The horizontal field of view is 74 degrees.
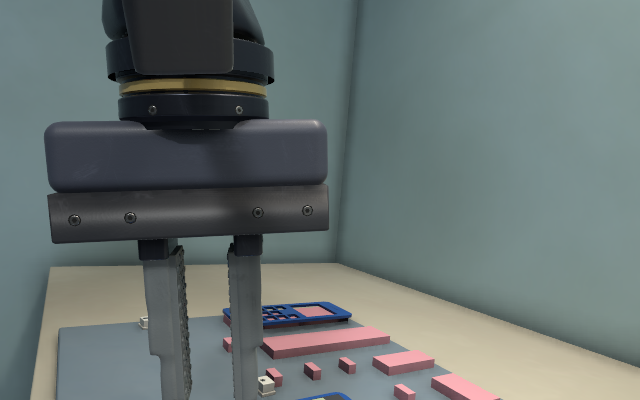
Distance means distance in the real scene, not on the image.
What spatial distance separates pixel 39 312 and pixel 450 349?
63.3 cm

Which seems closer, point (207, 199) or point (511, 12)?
point (207, 199)

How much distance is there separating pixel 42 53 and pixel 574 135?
775 mm

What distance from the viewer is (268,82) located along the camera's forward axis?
0.677 feet

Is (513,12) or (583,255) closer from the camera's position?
(583,255)

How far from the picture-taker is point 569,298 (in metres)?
0.523

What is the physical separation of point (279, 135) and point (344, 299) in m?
0.495

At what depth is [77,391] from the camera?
0.948 feet

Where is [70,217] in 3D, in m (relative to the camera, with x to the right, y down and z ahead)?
(-0.097, 0.007, 0.167)

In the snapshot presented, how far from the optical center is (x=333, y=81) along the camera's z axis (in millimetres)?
941

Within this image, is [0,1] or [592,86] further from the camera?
[0,1]

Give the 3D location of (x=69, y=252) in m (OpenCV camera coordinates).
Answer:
(-0.412, 0.086, 0.704)

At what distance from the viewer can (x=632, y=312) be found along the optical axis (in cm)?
46.5

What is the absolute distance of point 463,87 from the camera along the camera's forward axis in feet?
2.251

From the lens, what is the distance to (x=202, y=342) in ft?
1.299

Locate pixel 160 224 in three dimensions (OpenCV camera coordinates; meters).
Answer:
(-0.064, 0.010, 0.173)

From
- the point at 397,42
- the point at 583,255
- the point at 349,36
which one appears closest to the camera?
the point at 583,255

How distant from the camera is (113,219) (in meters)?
0.170

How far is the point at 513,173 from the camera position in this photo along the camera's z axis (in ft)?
1.968

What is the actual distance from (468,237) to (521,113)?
196 mm

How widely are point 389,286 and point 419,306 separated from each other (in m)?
0.125

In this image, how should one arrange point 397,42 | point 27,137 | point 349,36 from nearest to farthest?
point 27,137 < point 397,42 < point 349,36

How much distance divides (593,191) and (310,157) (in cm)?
46.5
